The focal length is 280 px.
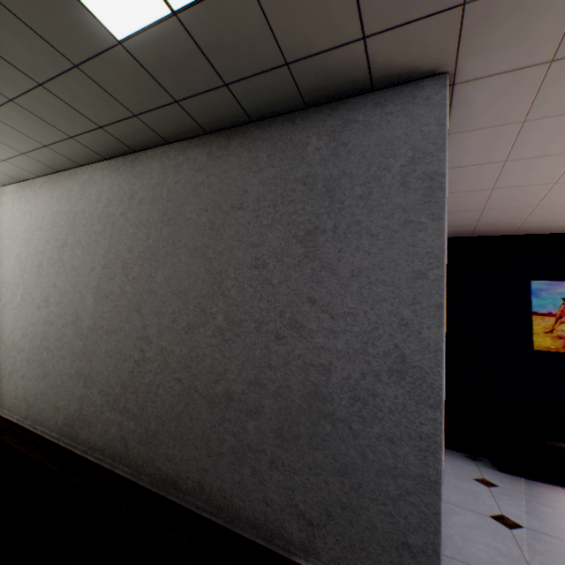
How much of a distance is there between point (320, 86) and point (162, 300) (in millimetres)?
2087

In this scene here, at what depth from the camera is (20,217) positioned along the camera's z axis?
3975 millimetres

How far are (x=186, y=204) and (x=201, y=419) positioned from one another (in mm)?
1820

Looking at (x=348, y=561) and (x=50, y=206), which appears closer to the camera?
(x=348, y=561)

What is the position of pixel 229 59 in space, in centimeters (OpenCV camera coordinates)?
(-35, -150, 190)

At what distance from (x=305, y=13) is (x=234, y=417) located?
250 cm

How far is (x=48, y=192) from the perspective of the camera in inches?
149

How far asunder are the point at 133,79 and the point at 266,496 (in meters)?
3.07

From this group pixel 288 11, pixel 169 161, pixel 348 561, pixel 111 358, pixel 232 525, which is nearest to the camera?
pixel 348 561

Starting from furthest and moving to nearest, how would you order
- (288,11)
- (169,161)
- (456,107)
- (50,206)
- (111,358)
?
(50,206), (169,161), (111,358), (456,107), (288,11)

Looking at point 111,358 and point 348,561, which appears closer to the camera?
point 348,561

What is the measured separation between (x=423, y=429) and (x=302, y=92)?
7.65ft

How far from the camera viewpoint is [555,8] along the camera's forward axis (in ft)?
4.67

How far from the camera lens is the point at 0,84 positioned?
7.75 ft

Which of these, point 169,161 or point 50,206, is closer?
point 169,161

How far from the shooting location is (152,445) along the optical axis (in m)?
2.18

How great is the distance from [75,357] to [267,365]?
7.06 ft

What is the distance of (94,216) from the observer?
126 inches

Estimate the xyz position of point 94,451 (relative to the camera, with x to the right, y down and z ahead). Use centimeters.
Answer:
(-160, 145, 242)

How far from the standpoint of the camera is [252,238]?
2.19m

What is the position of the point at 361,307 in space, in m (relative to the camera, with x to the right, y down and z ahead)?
(0.48, 0.15, 1.73)

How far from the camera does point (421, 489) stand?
4.66ft

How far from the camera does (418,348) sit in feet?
5.11
